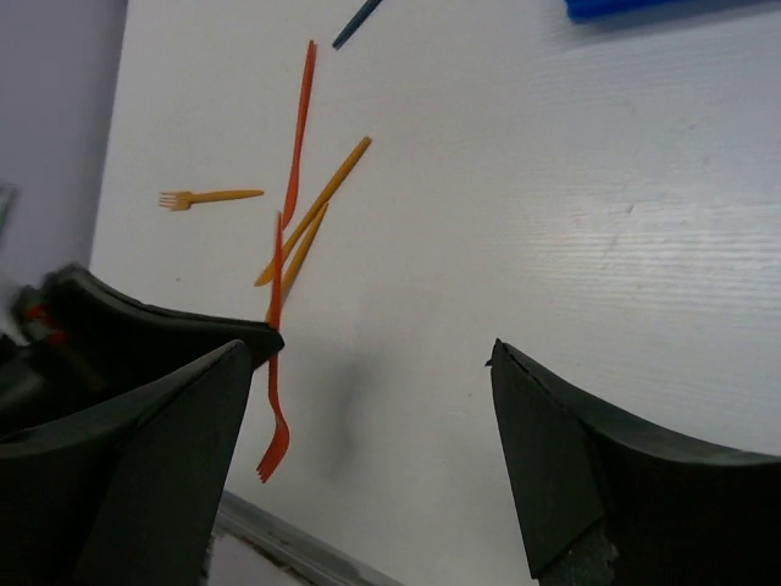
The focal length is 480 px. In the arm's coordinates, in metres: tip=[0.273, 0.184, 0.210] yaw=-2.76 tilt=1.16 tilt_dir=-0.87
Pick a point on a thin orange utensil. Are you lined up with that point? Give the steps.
Thin orange utensil: at (291, 198)
Going straight down, the gripper lands at: (563, 368)
Error right in the picture: about -0.251 m
Error up in the picture: about 0.169 m
Picture right, in the arm's axes = (cos(yaw), sin(yaw)) = (cos(-2.76), sin(-2.76)) = (-0.928, -0.372)
Picture up, in the arm's axes = (-sin(yaw), cos(yaw)) = (0.372, -0.928)
Move = error right * picture right + error up * picture up = -0.251 * (-0.928, -0.372) + 0.169 * (0.372, -0.928) = (0.296, -0.063) m
Goal = tip + move = (0.273, 0.184) + (0.296, -0.063) = (0.569, 0.121) m
Distance to move = sqrt(0.296^2 + (-0.063)^2) = 0.303 m
Lined up (within 0.02 m)? 0.303 >= 0.02, so no
